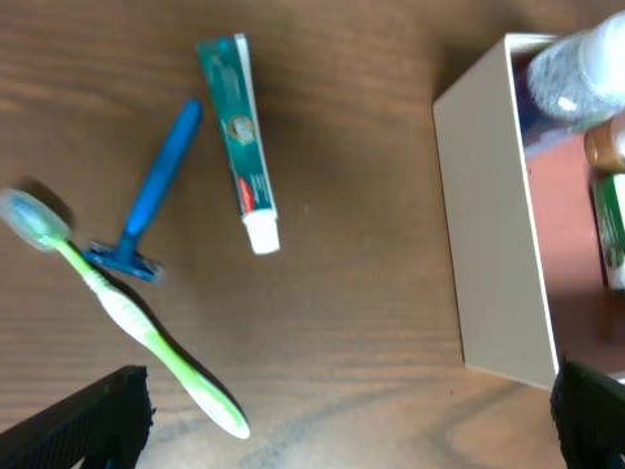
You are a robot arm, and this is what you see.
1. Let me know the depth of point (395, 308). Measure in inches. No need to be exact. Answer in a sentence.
The distance between the lens and point (395, 308) is 11 inches.
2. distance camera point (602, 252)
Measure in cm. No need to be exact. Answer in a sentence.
The distance from the camera to point (602, 252) is 32 centimetres.
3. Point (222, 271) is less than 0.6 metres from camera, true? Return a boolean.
True
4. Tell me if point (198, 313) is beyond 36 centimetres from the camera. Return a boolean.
False
